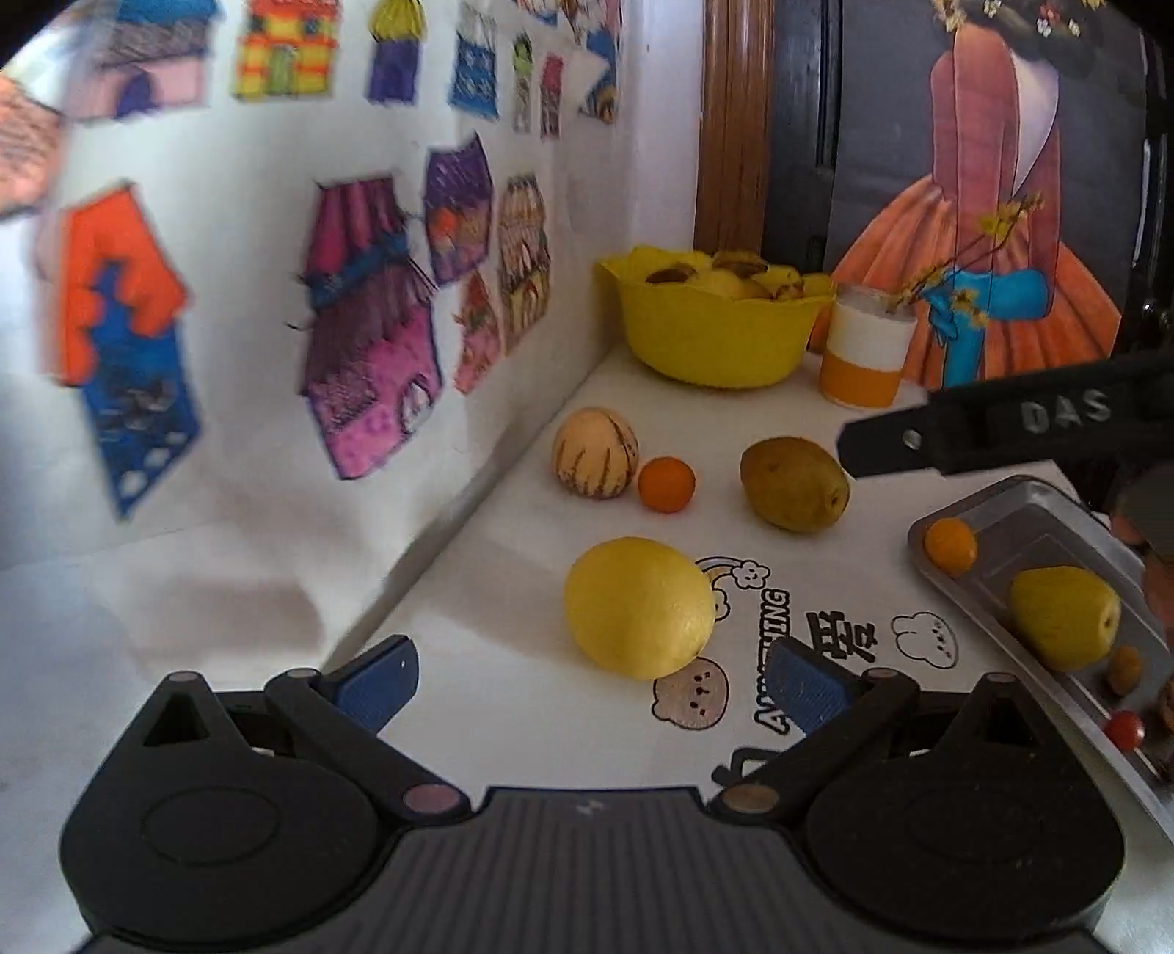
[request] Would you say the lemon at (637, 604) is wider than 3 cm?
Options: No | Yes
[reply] Yes
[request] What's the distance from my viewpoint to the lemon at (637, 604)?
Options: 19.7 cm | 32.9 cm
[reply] 19.7 cm
